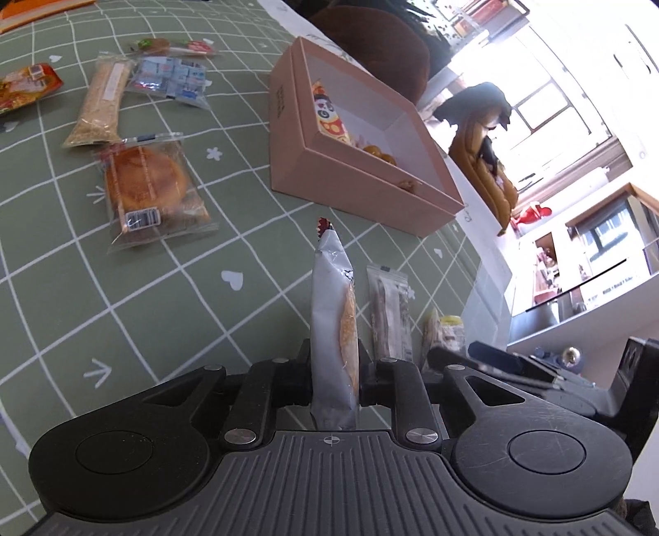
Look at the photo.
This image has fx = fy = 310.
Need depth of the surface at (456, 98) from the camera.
~176.2 centimeters
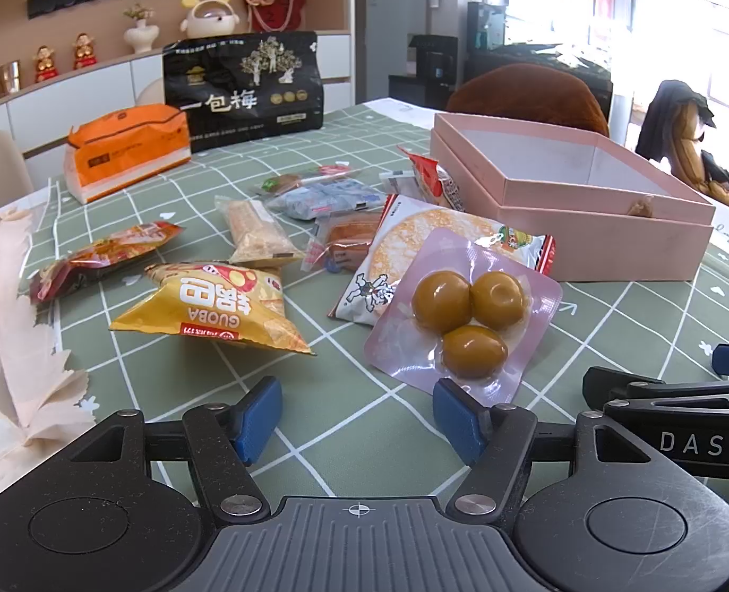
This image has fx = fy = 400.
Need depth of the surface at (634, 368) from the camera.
~17.7 centimeters
